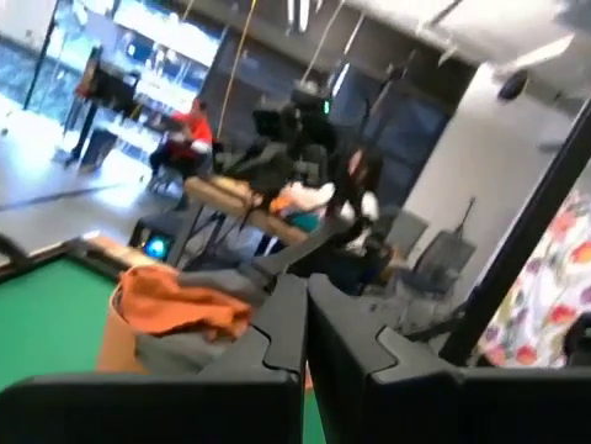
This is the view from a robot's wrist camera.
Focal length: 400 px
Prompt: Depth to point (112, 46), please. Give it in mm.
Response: 4325 mm

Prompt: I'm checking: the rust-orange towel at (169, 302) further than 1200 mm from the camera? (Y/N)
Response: N

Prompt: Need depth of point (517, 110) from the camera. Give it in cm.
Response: 478 cm

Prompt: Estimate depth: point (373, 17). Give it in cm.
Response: 466 cm

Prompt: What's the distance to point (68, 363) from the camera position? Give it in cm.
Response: 50 cm

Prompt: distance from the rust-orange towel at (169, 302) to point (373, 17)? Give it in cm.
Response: 492 cm

